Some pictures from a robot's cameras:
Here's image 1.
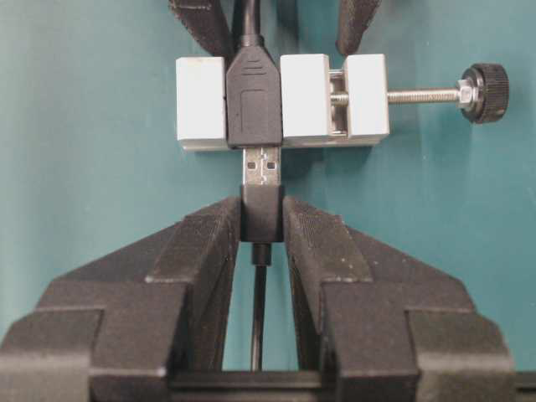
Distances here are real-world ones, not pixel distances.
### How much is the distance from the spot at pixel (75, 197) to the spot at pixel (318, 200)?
0.089 m

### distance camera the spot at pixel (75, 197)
0.199 m

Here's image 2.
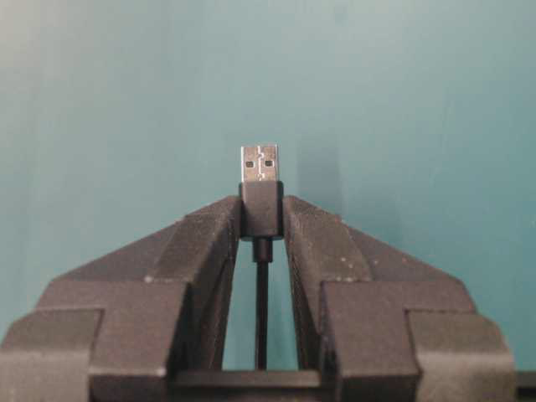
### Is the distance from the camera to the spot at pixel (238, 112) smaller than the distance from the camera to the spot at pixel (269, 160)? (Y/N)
N

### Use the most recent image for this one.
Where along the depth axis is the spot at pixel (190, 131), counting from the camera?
0.212 m

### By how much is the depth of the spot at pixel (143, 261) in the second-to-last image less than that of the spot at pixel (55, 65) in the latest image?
0.121 m

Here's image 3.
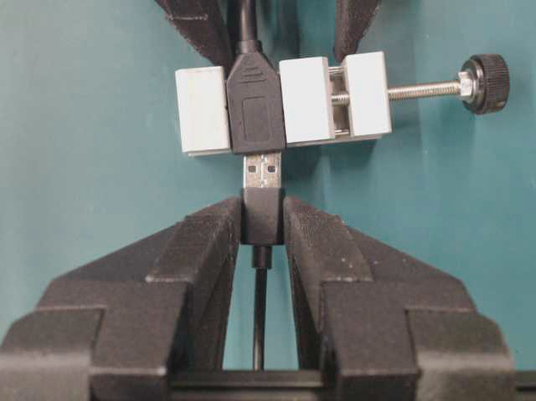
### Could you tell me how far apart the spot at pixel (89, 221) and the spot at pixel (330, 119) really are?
0.094 m

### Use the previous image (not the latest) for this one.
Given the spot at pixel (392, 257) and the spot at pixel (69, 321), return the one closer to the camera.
the spot at pixel (69, 321)

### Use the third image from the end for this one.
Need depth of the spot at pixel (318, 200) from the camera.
0.200 m

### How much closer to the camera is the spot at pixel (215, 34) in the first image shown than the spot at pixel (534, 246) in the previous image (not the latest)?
0.034 m

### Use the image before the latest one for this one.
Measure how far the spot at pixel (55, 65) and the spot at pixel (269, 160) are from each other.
0.110 m

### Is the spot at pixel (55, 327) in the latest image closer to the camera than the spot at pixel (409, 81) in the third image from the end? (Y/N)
Y

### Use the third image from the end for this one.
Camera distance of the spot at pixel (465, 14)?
0.201 m

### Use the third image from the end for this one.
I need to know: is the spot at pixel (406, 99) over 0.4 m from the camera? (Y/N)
N

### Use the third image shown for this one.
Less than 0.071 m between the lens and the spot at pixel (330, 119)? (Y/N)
N

